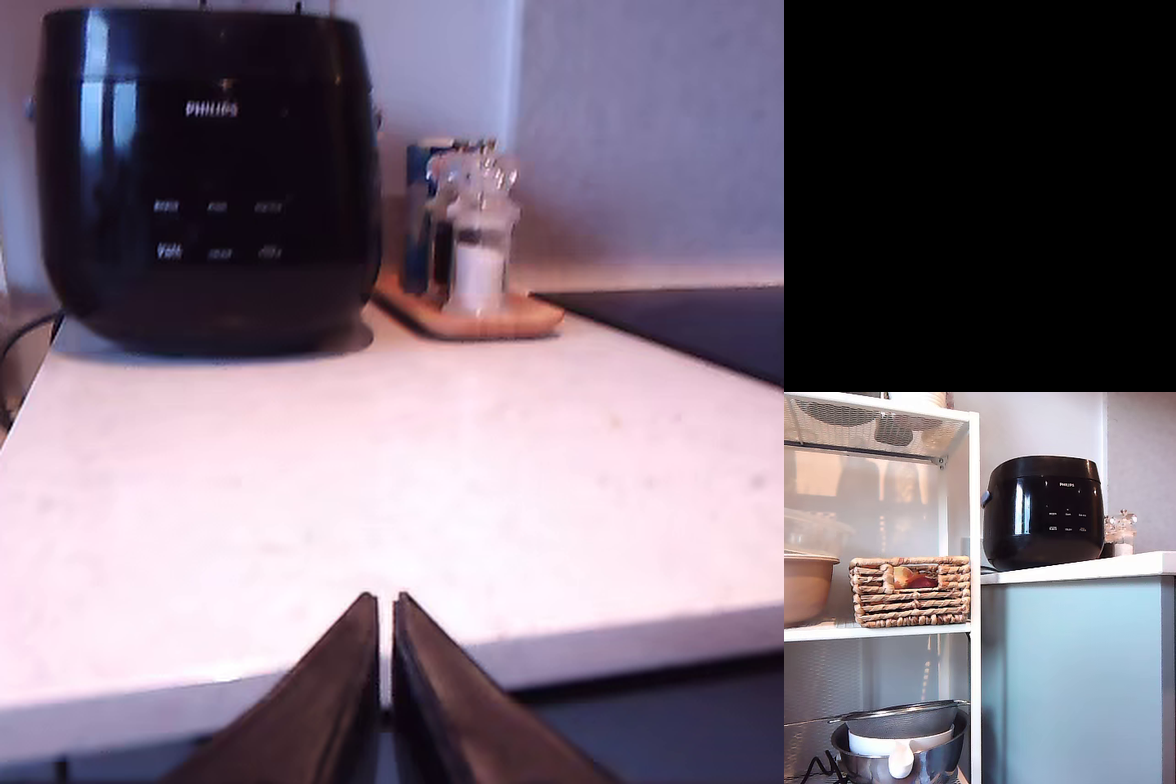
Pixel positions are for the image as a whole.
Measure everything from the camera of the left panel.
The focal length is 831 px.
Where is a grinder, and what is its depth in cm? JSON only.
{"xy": [479, 227], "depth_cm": 64.6}
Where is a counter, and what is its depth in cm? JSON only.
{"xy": [378, 497], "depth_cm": 34.7}
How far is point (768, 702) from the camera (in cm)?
26.5
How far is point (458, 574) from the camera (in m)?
0.28
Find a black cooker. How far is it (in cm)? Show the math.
Location: (208, 174)
Edge pixels: (37, 181), (380, 181)
Size in pixels = 380 - 37 = 343 px
Real size ~ 22.0 cm
Depth = focal length * real size / size in pixels = 831 * 22.0 / 343 = 53.3 cm
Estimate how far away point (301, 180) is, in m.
0.52
